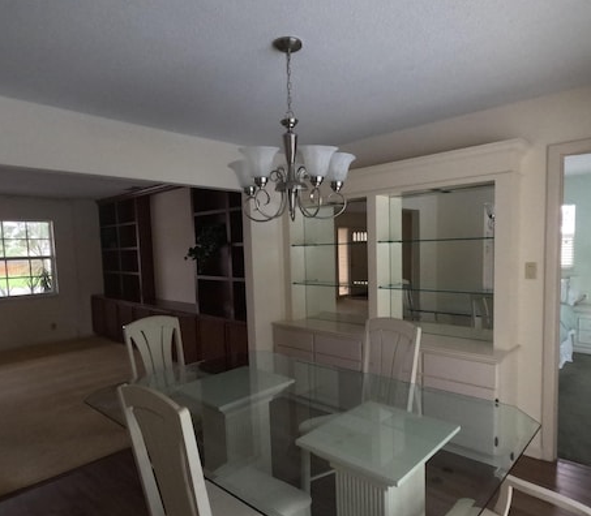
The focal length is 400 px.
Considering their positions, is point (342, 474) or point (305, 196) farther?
point (305, 196)

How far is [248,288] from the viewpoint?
360cm

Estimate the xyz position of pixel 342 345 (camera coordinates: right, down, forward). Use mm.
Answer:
(376, 703, 3105)

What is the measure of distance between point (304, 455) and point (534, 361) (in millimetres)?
1716

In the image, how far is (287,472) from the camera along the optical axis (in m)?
1.59

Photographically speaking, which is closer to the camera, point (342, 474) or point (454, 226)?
point (342, 474)

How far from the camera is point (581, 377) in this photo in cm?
404

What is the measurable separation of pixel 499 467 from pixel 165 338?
2.19 m

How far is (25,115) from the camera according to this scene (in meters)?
2.37

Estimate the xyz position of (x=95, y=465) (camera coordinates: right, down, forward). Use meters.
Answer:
(-1.35, 1.42, 2.67)

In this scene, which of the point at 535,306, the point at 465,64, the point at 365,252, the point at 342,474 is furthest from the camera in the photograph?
the point at 365,252

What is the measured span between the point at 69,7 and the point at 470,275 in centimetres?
266

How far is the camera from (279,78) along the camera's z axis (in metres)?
2.11

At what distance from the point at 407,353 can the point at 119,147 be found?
2303 mm

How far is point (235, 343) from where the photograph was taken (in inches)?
170

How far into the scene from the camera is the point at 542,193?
244 centimetres

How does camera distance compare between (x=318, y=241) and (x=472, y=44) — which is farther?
(x=318, y=241)

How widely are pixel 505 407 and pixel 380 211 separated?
64.7 inches

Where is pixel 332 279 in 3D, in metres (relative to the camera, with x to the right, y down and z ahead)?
(0.34, 0.20, 3.61)

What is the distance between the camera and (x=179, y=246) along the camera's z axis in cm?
564

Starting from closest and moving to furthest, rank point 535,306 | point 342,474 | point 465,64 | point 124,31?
point 342,474 → point 124,31 → point 465,64 → point 535,306

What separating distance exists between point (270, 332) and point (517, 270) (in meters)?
2.11

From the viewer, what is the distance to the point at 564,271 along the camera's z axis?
519 centimetres
